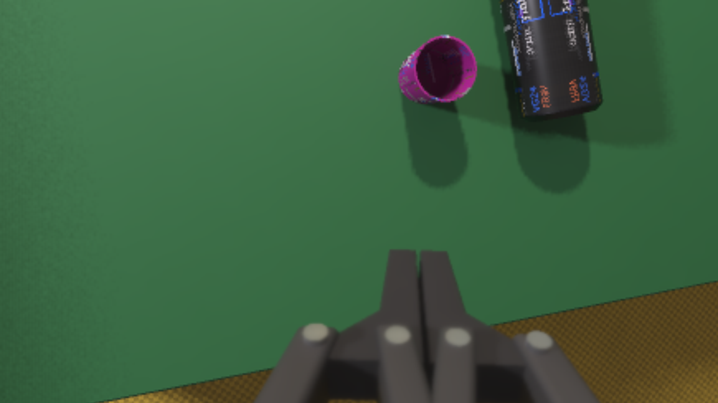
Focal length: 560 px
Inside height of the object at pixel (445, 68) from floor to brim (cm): 4.6
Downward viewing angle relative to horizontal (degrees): 80
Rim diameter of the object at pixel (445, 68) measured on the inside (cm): 3.5
